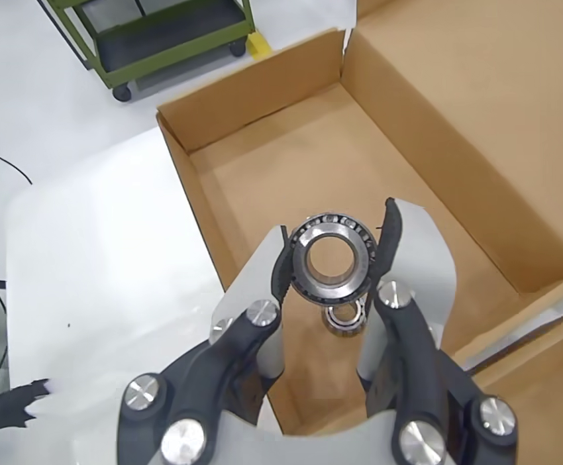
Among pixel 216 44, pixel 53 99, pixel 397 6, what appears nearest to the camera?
pixel 397 6

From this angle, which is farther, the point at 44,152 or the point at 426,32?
the point at 44,152

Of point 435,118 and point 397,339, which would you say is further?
point 435,118

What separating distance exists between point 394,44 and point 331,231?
258 mm

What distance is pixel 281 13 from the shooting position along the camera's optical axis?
4.777ft

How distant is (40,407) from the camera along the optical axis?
0.665ft

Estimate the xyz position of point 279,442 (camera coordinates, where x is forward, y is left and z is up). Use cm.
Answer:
(5.9, 0.1, -3.9)

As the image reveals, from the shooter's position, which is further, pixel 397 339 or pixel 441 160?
pixel 441 160

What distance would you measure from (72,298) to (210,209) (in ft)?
0.52

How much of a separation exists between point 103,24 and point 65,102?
38.4 centimetres

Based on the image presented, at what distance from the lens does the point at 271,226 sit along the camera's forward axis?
305 millimetres

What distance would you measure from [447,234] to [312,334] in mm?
146

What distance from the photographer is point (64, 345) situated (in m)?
0.30

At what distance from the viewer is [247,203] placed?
1.055ft

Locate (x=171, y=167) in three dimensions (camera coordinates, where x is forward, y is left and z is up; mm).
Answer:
(367, 124, 74)

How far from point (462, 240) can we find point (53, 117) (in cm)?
172.4

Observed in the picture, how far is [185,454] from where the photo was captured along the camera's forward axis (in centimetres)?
5.7

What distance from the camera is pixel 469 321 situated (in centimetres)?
23.1

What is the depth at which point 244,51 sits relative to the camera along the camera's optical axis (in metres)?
1.36

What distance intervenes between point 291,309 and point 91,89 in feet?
5.40

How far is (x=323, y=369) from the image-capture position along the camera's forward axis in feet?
0.79

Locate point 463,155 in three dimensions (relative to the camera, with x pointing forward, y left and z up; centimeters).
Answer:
(23.6, -14.5, 6.3)

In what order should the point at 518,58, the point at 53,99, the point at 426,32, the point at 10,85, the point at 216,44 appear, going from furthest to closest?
1. the point at 10,85
2. the point at 53,99
3. the point at 216,44
4. the point at 426,32
5. the point at 518,58
